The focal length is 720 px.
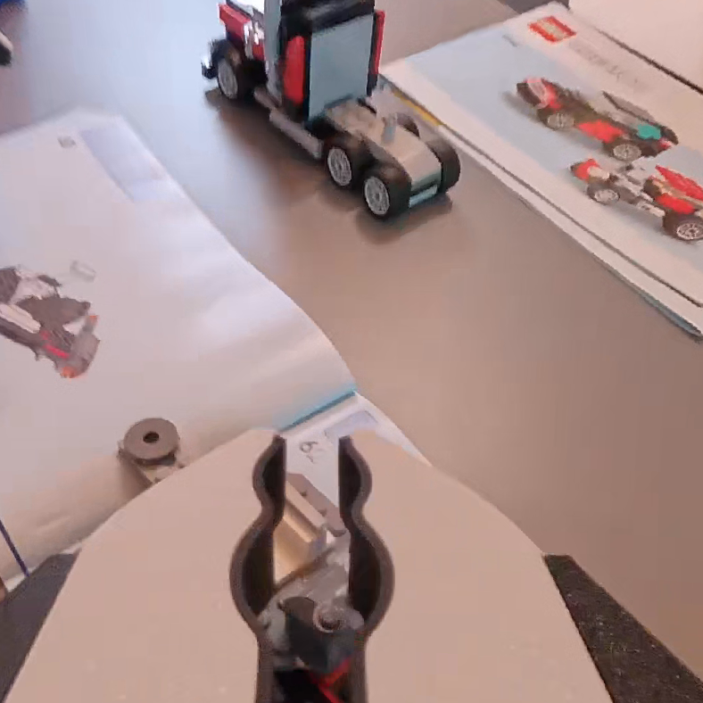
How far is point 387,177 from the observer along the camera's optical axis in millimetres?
302

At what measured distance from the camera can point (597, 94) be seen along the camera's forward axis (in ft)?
1.28

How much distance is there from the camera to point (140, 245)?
29.2 centimetres

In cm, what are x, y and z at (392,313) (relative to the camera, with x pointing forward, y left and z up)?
(27.8, -1.5, 1.1)

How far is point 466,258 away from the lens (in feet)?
0.99

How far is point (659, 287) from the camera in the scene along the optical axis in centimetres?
29.6

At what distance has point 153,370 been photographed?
243mm

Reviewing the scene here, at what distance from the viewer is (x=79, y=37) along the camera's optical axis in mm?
395

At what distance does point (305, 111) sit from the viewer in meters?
0.33

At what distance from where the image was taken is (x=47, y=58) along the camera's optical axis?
38.1cm
